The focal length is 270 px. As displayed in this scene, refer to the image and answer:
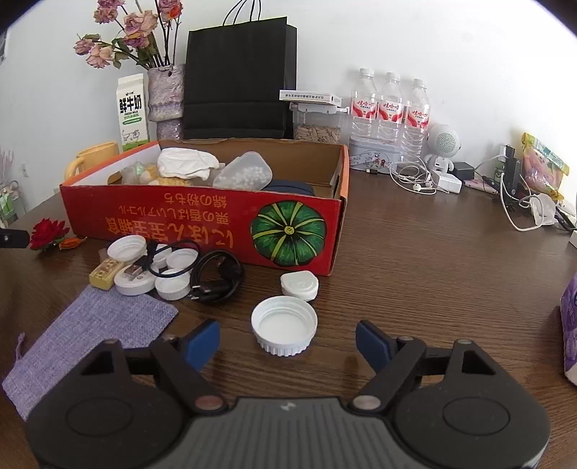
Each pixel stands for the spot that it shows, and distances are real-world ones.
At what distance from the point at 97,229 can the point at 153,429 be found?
28.8cm

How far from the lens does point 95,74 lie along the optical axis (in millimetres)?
587

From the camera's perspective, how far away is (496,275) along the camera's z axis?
238mm

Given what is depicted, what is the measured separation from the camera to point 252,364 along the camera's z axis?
15.3 centimetres

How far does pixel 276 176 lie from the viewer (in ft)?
1.333

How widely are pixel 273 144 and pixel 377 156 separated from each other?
23.0 cm

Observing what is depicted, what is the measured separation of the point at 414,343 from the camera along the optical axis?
0.281 ft

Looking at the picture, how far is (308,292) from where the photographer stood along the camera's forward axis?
19.2 centimetres

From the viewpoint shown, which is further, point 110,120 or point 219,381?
point 110,120

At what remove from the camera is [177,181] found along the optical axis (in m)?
0.268

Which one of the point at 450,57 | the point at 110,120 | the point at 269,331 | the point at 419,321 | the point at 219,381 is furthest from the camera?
the point at 110,120

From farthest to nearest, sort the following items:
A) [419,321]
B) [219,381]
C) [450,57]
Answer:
[450,57]
[419,321]
[219,381]

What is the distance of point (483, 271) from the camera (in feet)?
0.797

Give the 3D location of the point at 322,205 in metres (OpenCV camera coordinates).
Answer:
(0.023, -0.039, 0.185)

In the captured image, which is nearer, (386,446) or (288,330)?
(386,446)

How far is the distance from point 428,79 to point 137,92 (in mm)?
699

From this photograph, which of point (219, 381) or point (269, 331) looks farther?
point (269, 331)

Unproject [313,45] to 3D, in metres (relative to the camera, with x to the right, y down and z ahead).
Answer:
(0.059, -0.509, 0.483)

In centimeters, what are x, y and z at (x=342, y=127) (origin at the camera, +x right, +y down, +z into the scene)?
(11.8, -29.2, 53.2)

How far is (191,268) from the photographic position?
208 millimetres

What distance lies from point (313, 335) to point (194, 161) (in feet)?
0.829

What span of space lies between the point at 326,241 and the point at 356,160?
1.194ft

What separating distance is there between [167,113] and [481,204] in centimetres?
73.5
